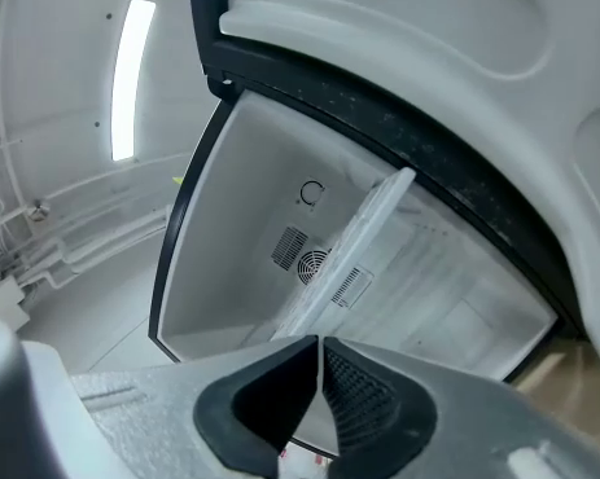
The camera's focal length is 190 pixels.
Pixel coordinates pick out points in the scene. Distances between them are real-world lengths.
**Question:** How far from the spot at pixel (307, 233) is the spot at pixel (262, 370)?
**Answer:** 32.3 centimetres

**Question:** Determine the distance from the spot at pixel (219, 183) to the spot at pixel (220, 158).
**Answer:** 3.1 centimetres

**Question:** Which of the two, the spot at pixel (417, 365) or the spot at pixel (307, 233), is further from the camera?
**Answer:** the spot at pixel (307, 233)

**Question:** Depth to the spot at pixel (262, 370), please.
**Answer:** 6.7 centimetres

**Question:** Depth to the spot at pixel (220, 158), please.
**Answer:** 19.1 centimetres

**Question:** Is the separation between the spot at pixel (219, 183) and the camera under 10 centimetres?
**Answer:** nope

